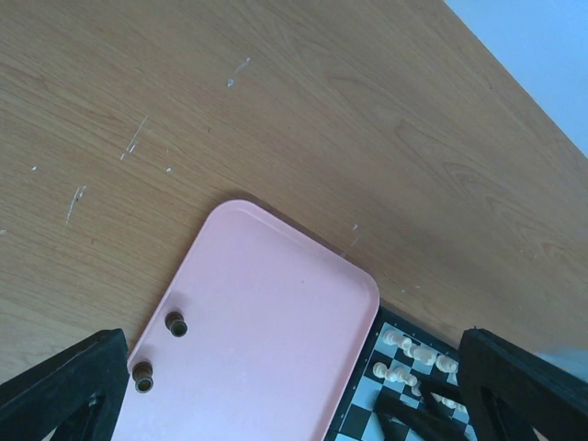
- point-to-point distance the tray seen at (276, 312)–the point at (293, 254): 63 millimeters
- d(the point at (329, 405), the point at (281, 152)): 277 millimeters
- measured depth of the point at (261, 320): 361 millimeters
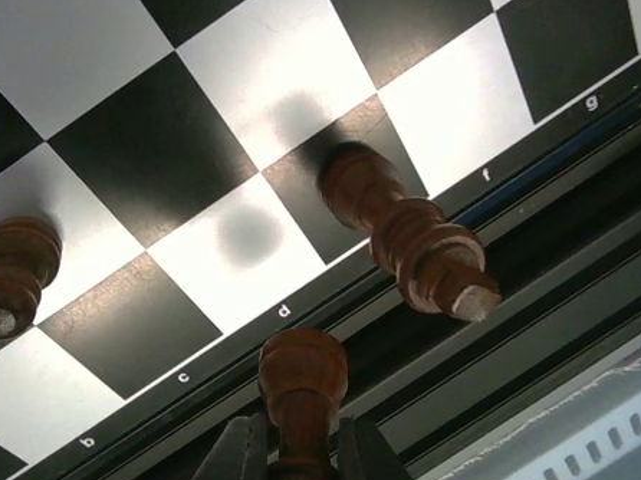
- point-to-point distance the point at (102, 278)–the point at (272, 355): 46 millimeters
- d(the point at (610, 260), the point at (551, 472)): 106 millimeters
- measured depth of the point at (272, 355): 110 millimeters
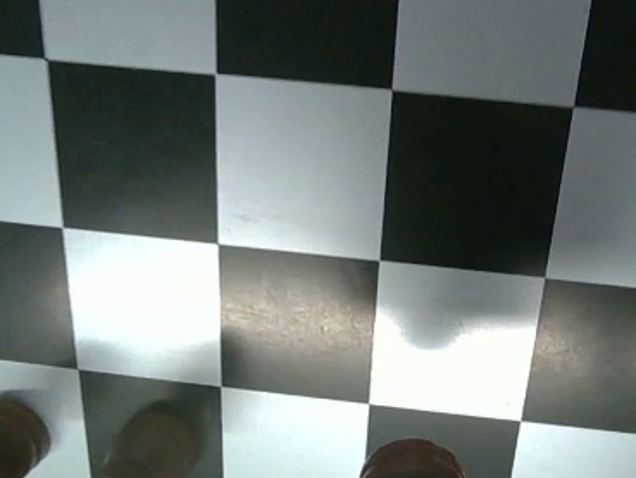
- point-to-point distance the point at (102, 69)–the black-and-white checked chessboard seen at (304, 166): 40 millimeters
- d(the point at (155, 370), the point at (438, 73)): 84 millimeters
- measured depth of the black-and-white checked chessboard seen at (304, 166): 127 millimeters
